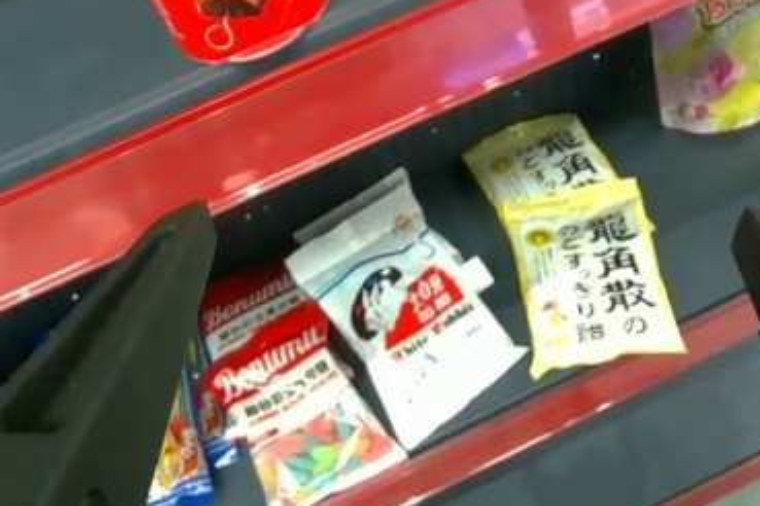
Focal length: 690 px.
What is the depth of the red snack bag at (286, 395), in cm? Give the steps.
Real span ≈ 16.3 cm
Opposite edges: (254, 336), (340, 491)
Span in pixels = √((340 - 254)² + (491 - 336)²) = 177 px
Distance = focal length · real span / span in pixels = 690 · 16.3 / 177 = 63.5 cm
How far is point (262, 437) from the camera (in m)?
0.60
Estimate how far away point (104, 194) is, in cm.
25.7
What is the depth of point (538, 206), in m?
0.69
